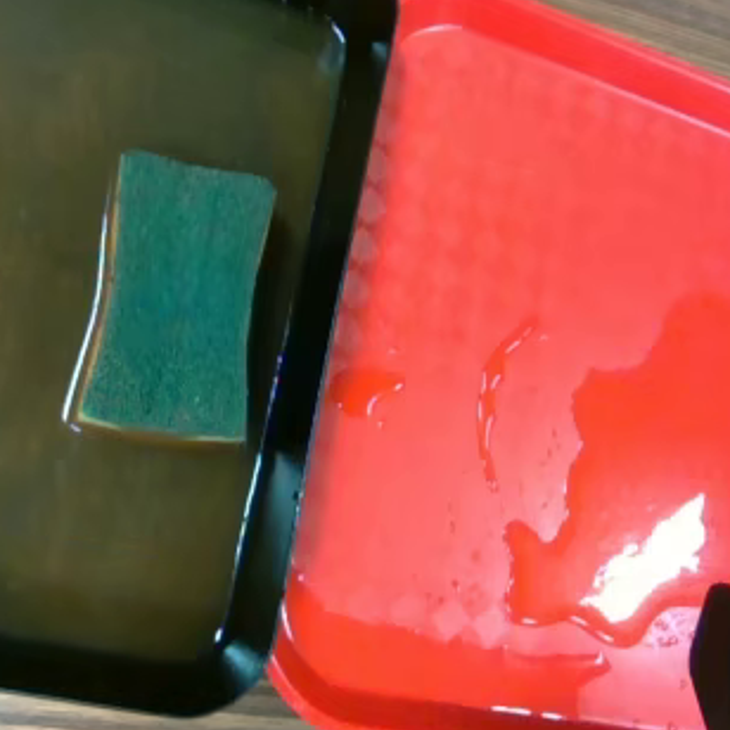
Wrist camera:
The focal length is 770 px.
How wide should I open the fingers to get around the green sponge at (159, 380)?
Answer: about 50 millimetres
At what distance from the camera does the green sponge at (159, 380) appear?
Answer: about 244 millimetres
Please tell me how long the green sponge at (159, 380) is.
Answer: about 91 millimetres
